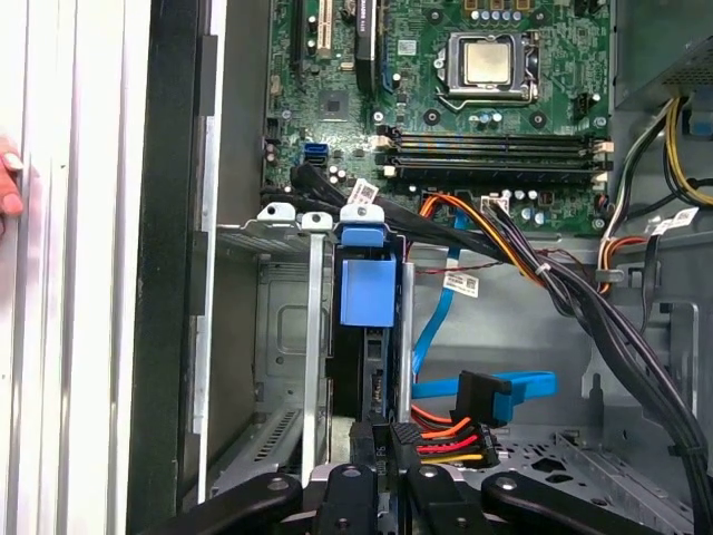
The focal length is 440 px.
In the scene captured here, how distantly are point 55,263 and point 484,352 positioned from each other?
1.123ft

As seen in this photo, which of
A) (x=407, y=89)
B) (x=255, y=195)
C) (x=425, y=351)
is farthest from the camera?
(x=407, y=89)

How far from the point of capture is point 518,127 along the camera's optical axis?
12.39 inches

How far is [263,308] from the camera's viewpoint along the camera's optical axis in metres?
0.330

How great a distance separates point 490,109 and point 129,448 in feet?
0.986

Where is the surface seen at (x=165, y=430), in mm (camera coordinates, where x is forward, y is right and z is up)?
(160, -69, -57)

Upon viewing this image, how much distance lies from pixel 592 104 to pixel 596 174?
5.9 cm

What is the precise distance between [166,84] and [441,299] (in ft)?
0.601

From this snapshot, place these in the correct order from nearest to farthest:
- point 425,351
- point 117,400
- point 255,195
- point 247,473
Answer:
point 247,473 → point 425,351 → point 255,195 → point 117,400

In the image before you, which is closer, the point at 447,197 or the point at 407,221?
the point at 407,221

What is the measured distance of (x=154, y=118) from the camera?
0.537 ft

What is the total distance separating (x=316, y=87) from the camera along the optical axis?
322 mm

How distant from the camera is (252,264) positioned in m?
0.314

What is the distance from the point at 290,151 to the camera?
32.1 centimetres

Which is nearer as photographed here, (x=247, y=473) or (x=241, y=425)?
(x=247, y=473)

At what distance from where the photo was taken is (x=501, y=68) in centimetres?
31.2

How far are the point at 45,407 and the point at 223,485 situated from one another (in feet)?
0.788

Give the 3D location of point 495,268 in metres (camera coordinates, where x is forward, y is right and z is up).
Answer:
(0.331, 0.105, 0.004)

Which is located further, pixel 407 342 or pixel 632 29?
pixel 632 29

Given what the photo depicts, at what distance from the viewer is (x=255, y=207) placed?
0.956ft

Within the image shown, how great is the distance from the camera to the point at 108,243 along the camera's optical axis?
13.63 inches

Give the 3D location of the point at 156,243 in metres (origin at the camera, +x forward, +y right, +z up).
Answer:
(0.162, -0.073, 0.011)

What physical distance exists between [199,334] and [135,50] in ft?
0.977
